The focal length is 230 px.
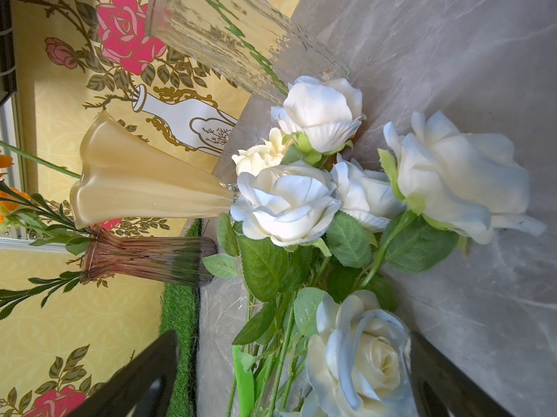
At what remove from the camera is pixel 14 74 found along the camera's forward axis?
0.457 m

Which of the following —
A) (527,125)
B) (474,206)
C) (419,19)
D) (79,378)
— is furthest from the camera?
(79,378)

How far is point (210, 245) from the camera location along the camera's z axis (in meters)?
0.514

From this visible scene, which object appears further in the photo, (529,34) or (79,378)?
(79,378)

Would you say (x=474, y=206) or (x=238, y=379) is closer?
(x=474, y=206)

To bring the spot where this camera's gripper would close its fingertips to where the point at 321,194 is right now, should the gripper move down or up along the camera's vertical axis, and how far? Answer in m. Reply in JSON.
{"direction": "up", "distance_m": 0.060}

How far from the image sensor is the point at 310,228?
16.3 centimetres

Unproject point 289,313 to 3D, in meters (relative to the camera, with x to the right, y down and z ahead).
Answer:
(0.011, 0.090, 0.214)

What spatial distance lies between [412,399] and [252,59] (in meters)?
0.279

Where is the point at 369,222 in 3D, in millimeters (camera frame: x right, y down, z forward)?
(68, 9, 171)

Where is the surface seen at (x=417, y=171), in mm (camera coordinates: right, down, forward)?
(78, -19, 128)

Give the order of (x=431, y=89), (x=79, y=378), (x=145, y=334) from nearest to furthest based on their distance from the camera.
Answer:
(x=431, y=89) < (x=79, y=378) < (x=145, y=334)

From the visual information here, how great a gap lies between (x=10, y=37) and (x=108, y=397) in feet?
1.975

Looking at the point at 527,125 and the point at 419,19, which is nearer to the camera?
the point at 527,125

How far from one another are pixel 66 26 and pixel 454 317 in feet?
2.174

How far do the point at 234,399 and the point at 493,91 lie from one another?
1.405ft

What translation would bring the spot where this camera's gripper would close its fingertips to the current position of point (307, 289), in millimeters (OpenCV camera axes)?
(20, 11, 96)

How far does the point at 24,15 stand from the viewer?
40.5 centimetres

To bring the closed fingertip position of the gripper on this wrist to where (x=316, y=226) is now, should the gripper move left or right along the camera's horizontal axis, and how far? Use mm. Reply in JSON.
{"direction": "right", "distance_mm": 23}

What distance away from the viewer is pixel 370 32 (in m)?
0.265

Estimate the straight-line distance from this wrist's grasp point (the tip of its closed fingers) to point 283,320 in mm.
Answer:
126

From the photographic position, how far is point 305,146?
0.194m

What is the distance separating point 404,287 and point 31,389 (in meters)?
0.866

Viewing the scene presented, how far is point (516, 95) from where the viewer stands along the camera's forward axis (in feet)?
0.478

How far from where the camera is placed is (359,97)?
193mm

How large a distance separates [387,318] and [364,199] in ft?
0.257

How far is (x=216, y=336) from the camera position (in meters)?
0.424
